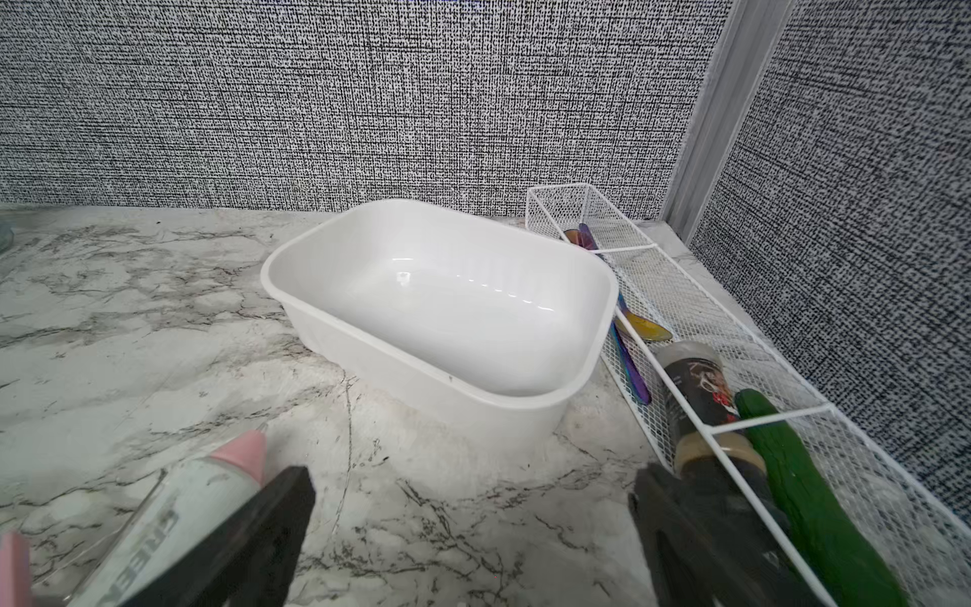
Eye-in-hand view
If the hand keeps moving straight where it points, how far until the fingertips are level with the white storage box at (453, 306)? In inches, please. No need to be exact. That'd be 9 inches.
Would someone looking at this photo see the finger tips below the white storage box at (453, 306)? Yes.
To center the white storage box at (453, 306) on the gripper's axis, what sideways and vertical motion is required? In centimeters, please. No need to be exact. Move the gripper 2 centimeters left and 6 centimeters down.
